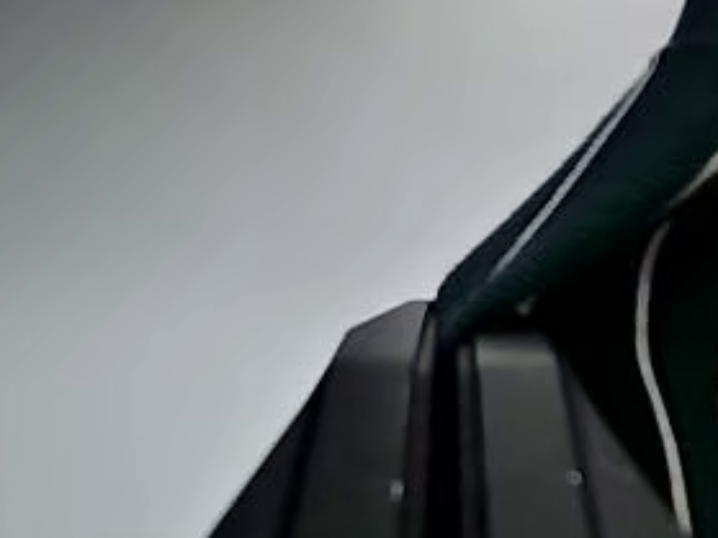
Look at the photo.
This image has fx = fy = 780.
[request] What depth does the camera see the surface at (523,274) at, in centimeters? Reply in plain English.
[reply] Relative to the camera, the surface at (523,274) sits at a depth of 8.9 cm.
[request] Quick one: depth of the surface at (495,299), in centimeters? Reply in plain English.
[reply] The distance between the camera and the surface at (495,299) comes out to 8.8 cm.
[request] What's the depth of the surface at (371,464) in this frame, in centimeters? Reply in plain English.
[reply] Relative to the camera, the surface at (371,464) sits at a depth of 6.8 cm.
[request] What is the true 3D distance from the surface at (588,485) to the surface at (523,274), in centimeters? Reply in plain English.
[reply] A string stretched from the surface at (588,485) to the surface at (523,274) would measure 3.0 cm.
